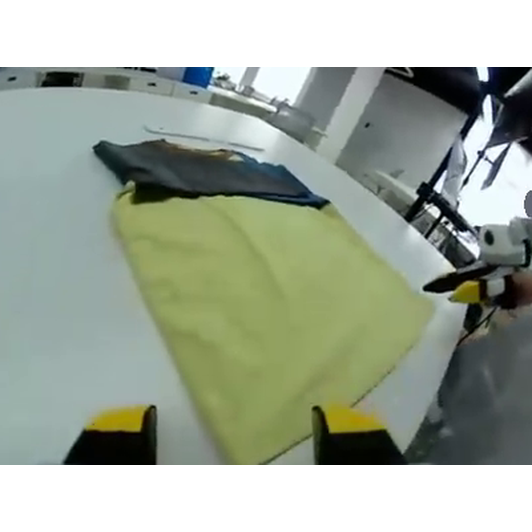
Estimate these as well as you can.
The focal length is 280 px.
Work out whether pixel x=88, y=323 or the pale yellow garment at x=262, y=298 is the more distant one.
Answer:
The pale yellow garment at x=262, y=298
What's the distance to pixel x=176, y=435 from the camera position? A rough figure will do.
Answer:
11 centimeters
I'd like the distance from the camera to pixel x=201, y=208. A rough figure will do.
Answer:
27 centimeters
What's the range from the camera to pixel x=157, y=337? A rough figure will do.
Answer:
15 centimeters
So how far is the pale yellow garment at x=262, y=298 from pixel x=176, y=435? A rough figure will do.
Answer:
12 centimeters
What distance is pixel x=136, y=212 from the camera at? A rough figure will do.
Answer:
22 centimeters
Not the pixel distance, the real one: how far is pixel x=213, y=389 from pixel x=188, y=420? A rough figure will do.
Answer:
2 centimeters
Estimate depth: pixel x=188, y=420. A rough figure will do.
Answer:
12 centimeters
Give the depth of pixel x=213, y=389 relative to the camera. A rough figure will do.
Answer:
14 centimeters
